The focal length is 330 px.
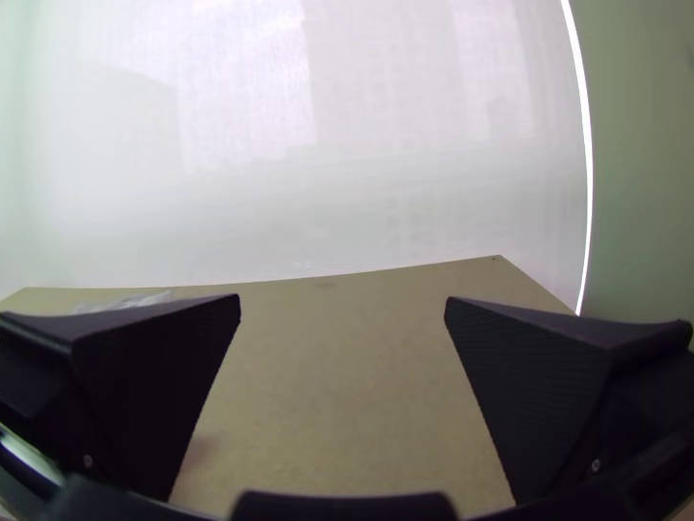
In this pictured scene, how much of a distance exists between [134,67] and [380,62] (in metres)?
0.49

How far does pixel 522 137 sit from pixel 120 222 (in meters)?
0.83

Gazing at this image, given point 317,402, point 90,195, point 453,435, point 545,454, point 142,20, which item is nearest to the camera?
point 545,454

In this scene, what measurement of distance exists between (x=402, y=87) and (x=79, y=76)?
709 mm

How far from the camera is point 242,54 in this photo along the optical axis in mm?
483

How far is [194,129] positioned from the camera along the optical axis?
1.720 feet

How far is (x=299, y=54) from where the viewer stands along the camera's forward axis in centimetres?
48.6

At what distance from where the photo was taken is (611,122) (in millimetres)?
515

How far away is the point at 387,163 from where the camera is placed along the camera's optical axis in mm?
549

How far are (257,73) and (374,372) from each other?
0.50 m

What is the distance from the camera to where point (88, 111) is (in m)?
0.50

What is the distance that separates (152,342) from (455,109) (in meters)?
0.59

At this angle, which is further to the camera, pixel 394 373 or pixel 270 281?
pixel 270 281

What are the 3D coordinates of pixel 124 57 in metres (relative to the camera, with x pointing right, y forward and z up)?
(-0.461, 0.468, 0.399)

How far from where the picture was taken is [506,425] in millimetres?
70

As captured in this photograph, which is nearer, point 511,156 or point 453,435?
point 453,435

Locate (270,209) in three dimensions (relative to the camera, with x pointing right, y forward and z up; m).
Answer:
(-0.136, 0.571, 0.088)

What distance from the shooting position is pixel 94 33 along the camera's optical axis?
17.32 inches

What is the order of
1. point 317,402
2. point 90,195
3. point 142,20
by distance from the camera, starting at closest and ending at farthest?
point 317,402 → point 142,20 → point 90,195

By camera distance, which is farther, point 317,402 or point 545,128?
point 545,128

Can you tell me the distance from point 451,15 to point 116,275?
87.3cm

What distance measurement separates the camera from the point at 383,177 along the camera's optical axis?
55.6cm

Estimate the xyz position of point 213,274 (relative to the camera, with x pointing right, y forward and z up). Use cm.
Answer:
(-25.7, 60.7, -3.2)
